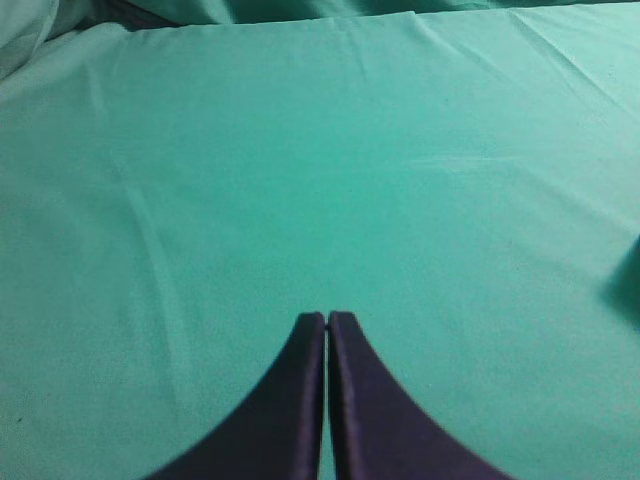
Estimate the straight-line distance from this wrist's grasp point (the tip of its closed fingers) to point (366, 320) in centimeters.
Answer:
16.3

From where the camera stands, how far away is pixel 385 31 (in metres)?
0.562

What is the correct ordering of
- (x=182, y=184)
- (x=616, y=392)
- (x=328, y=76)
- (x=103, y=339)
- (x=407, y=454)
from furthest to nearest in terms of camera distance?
(x=328, y=76) > (x=182, y=184) > (x=103, y=339) > (x=616, y=392) > (x=407, y=454)

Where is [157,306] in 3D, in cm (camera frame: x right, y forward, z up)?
(-9.7, 29.5, -5.0)

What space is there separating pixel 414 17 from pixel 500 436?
1.620 feet

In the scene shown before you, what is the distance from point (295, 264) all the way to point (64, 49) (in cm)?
39.9

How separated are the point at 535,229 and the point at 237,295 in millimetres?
200

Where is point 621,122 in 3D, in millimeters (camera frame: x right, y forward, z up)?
(257, 423, 86)

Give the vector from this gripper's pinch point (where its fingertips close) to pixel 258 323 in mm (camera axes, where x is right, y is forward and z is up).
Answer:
(-38, 161, -25)

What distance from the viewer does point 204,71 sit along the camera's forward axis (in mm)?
509

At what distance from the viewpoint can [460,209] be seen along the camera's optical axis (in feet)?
1.133

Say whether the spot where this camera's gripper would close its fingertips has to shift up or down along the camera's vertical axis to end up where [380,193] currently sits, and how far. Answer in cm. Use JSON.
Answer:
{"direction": "up", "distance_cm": 5.4}

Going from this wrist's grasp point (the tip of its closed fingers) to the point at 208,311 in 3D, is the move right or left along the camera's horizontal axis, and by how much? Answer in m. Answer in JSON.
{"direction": "left", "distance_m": 0.068}

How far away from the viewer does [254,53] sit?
0.532 metres

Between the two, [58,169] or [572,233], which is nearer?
[572,233]

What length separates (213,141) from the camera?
16.47 inches

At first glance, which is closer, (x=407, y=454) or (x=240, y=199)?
(x=407, y=454)

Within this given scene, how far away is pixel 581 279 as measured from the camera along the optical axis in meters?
0.297

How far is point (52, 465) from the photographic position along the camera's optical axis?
0.234 metres

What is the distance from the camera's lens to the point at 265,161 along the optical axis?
0.395m

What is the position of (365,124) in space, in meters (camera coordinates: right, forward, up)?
(0.039, 0.427, 0.086)

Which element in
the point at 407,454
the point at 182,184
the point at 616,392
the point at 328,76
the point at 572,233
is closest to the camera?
the point at 407,454

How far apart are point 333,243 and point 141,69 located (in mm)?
321

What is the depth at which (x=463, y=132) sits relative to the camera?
415 mm

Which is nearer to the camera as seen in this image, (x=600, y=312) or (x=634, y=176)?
(x=600, y=312)

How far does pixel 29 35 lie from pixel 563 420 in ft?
1.857

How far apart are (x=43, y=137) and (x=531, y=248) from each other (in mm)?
396
